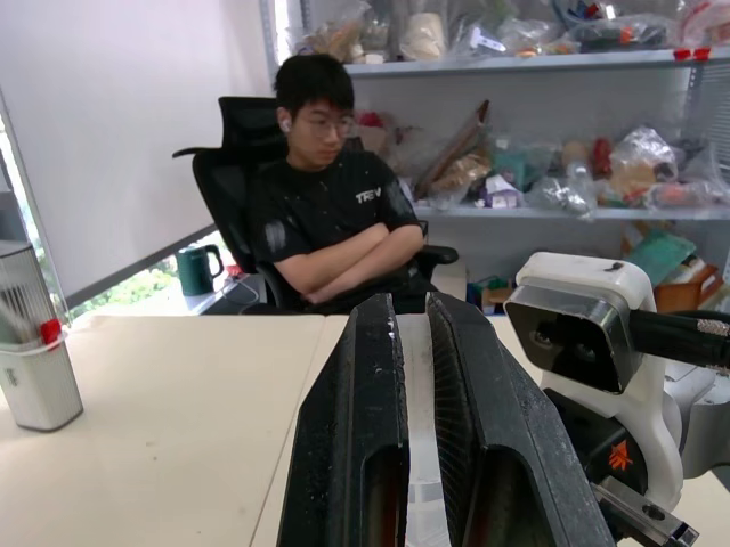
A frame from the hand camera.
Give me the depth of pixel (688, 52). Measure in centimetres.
118.9 cm
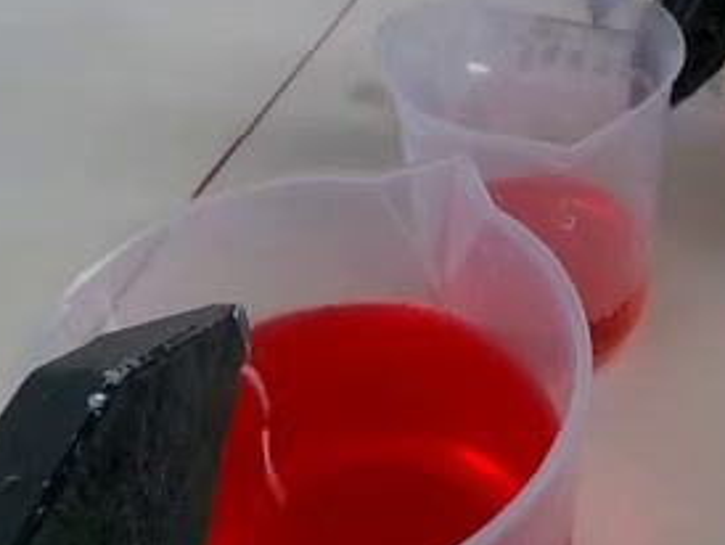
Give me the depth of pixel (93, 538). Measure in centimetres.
7.1 cm
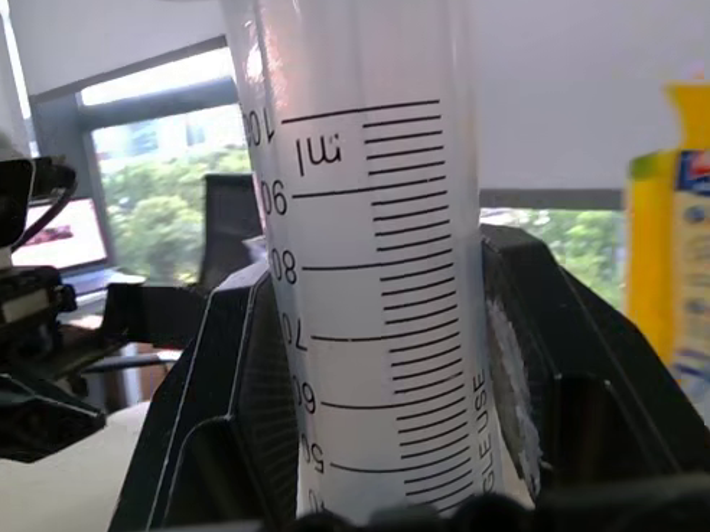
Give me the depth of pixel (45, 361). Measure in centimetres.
19.6 cm
